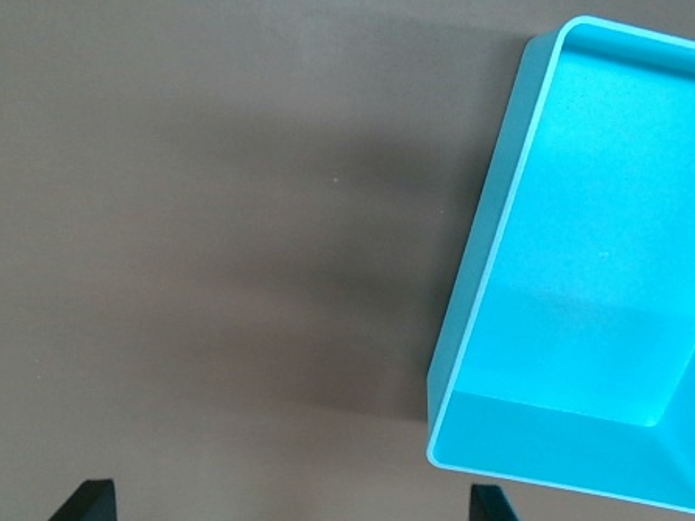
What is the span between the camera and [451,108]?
45.7cm

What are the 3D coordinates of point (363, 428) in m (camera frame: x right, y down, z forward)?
(0.014, 0.157, 0.556)

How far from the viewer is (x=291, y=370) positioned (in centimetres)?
53.6

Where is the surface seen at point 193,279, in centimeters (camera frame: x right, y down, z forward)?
(-13.0, 1.6, 50.7)

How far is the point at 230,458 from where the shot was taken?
57.1cm

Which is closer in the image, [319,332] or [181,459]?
[319,332]

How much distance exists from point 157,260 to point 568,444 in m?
0.38

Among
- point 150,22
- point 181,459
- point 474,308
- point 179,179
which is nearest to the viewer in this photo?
point 474,308

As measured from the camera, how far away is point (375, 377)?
53.7cm

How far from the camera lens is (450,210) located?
0.48 meters

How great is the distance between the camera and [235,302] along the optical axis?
0.51m

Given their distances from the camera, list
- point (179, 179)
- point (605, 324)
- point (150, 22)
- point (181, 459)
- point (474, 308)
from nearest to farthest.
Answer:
point (474, 308), point (150, 22), point (179, 179), point (605, 324), point (181, 459)

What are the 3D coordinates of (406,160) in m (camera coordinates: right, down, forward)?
(0.046, -0.077, 0.470)

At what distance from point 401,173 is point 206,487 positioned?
0.36 m

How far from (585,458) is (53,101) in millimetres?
507

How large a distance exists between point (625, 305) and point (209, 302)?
0.35 meters

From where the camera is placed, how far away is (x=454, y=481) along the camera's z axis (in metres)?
0.58

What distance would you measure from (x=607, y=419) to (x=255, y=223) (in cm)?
36.2

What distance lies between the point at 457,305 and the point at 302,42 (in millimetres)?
227

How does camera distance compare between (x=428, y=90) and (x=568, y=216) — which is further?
(x=568, y=216)

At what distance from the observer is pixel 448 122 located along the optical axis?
1.508 ft

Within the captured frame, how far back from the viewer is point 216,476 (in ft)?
1.90

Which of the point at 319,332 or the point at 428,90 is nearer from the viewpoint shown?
the point at 428,90
